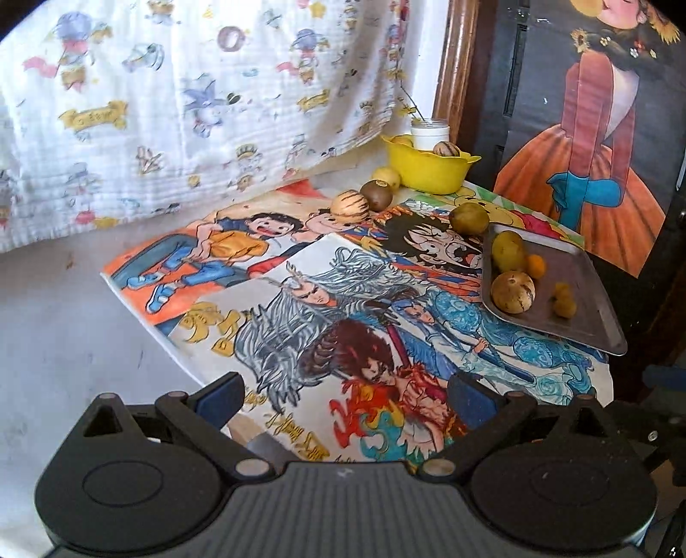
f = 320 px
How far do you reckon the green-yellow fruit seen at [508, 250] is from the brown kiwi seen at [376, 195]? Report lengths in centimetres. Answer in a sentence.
The Euclidean distance from the green-yellow fruit seen at [508, 250] to the brown kiwi seen at [376, 195] measures 22.6 cm.
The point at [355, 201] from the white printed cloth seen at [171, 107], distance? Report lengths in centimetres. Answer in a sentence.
The direct distance between the point at [355, 201] and the white printed cloth seen at [171, 107] works out to 27.1 cm.
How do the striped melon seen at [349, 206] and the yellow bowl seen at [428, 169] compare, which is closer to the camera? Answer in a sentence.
The striped melon seen at [349, 206] and the yellow bowl seen at [428, 169] differ in depth, and the closer of them is the striped melon.
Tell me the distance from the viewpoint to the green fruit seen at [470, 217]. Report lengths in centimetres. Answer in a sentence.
From the viewpoint of this photo, the green fruit seen at [470, 217] is 45.7 cm away.
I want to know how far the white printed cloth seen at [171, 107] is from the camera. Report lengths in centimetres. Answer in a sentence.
The camera sees the white printed cloth seen at [171, 107] at a depth of 24.8 cm.
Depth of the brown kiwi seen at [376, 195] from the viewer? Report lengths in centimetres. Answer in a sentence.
The brown kiwi seen at [376, 195] has a depth from the camera of 49.0 cm.
